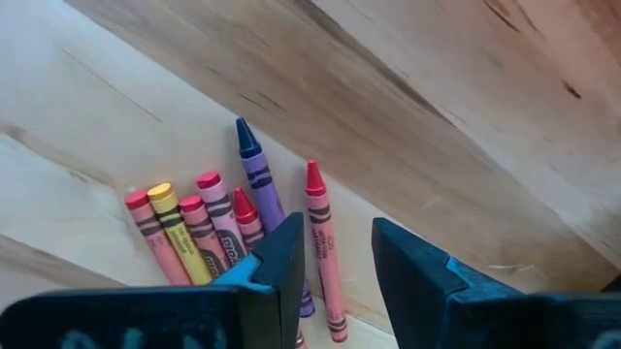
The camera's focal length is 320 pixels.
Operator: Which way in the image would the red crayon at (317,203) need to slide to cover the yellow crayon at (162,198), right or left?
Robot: left
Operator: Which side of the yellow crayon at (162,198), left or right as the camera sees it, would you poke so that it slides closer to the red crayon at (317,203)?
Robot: left
